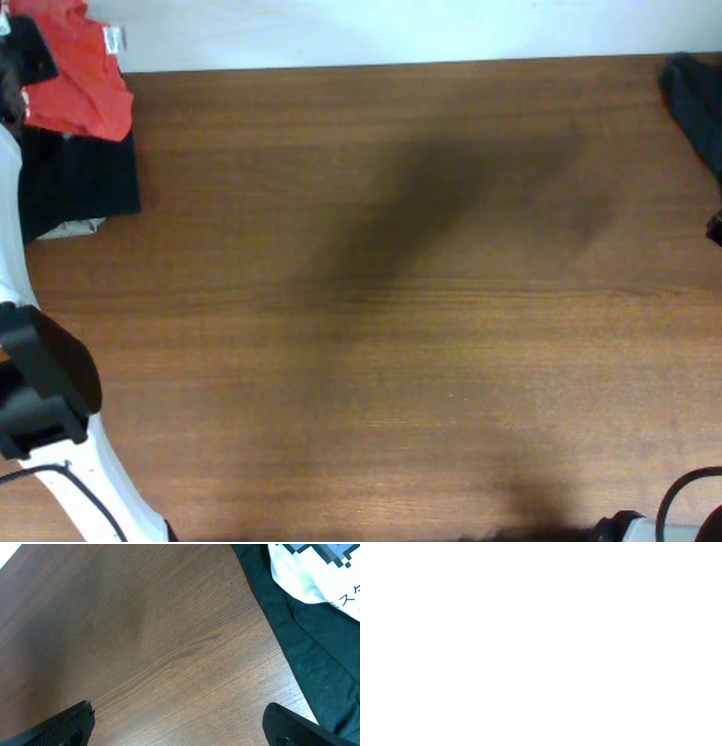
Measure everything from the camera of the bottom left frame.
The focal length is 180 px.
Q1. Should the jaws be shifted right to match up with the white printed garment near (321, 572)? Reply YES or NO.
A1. YES.

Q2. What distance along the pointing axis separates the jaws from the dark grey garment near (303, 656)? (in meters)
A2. 0.17

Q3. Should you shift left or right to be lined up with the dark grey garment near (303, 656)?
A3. right

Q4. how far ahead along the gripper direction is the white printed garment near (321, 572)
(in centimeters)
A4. 19

